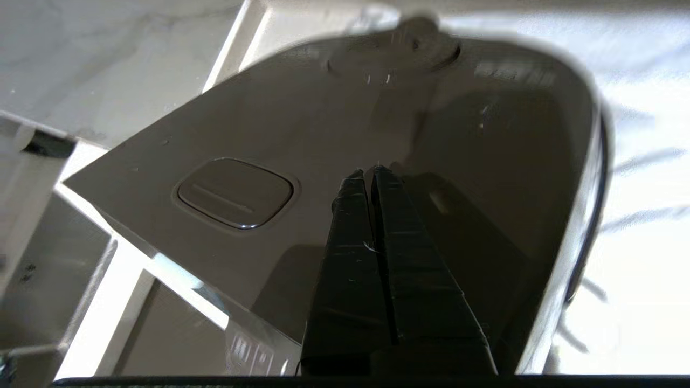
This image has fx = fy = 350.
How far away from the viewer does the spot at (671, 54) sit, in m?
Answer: About 0.370 m from the camera.
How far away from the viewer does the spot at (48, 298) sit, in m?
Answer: About 1.060 m from the camera.
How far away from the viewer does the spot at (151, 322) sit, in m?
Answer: About 0.734 m from the camera.
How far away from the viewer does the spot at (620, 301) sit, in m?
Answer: About 0.349 m from the camera.
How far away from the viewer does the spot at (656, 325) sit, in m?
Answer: About 0.335 m from the camera.
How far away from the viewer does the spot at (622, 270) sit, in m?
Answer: About 0.354 m from the camera.
